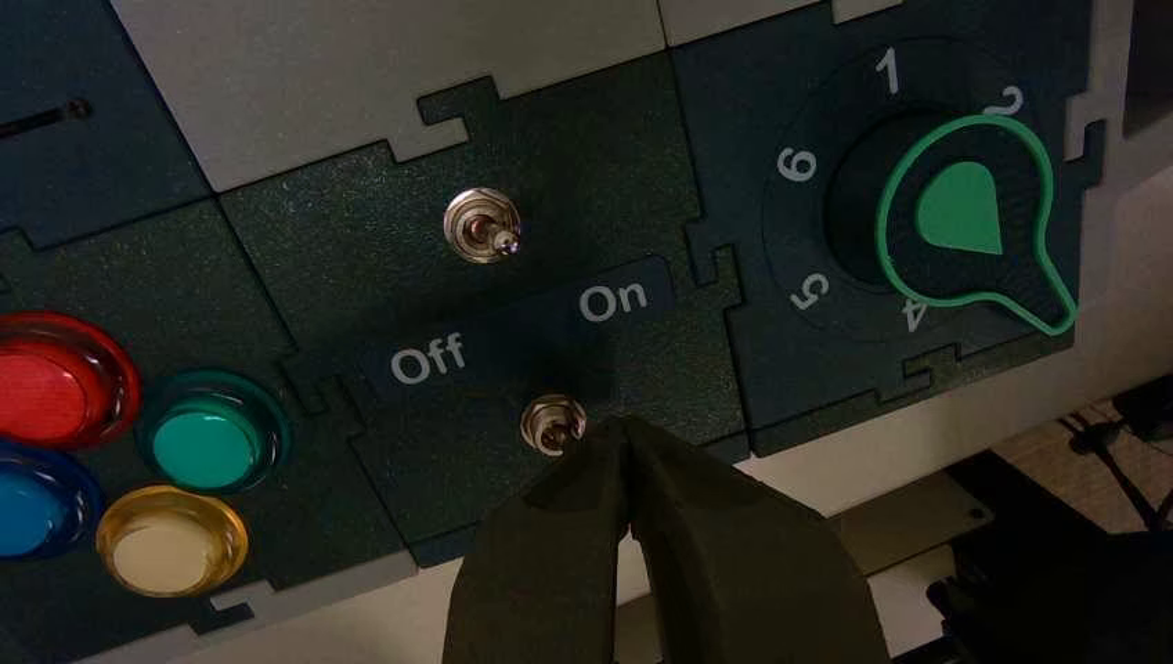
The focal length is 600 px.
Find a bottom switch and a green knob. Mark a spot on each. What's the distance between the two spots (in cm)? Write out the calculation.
Bottom switch: at (553, 423), depth ≈ 15.3 cm
Green knob: at (970, 213), depth ≈ 12.8 cm
Offset in the image plane ≈ 10.3 cm
Depth offset = 15.3 − 12.8 = 2.5 cm
Total distance = √(offset in the image plane² + depth offset²) = √(10.3² + 2.5²) = 10.6 cm
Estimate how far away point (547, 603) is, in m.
0.070
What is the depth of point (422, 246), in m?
0.134
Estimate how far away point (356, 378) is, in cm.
14.2
